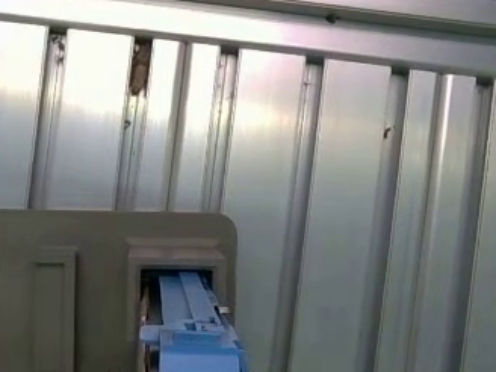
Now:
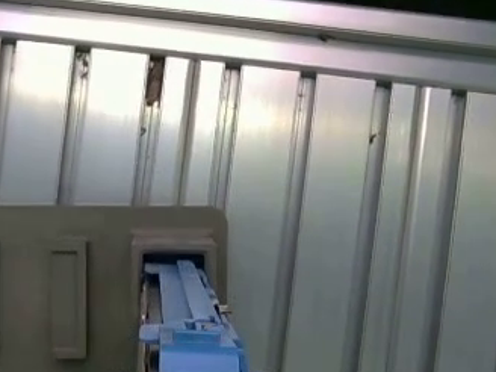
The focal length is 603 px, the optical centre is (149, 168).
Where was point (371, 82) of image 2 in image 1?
[385, 68]
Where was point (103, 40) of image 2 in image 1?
[82, 19]
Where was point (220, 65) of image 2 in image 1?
[214, 49]
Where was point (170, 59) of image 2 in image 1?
[157, 42]
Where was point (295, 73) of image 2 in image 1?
[300, 58]
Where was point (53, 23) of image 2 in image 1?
[24, 0]
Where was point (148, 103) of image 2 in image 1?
[133, 92]
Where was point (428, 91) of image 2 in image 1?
[450, 79]
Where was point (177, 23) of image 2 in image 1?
[166, 1]
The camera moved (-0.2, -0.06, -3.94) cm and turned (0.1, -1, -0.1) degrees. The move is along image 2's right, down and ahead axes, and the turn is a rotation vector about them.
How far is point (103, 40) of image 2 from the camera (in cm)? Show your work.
In image 1: (82, 19)
Lens distortion: small
With the camera's turn undone = (82, 19) rotated by (-0.1, 1, 0.1) degrees = (93, 20)
Parallax in y = 20 − 40 = -20 px
Pixels from centre = 20 − 168 = -148 px
Depth = (focal length × move down − pixels from centre × move ahead) ÷ parallax = (603 × (-0.06) − (-148) × (-3.94)) ÷ (-20) = (-36.18 − 583.12) ÷ (-20) = -619.3 ÷ (-20) = 31.0 cm
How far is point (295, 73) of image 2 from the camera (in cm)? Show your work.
In image 1: (300, 58)
Lens distortion: small
With the camera's turn undone = (300, 58) rotated by (-0.1, 1, 0.1) degrees = (311, 59)
Parallax in x = 311 − 295 = 16 px
Pixels from centre = 311 − 149 = 162 px
Depth = (focal length × move right − pixels from centre × move ahead) ÷ parallax = (603 × (-0.2) − 162 × (-3.94)) ÷ 16 = (-120.6 − (-638.28)) ÷ 16 = 517.68 ÷ 16 = 32.4 cm
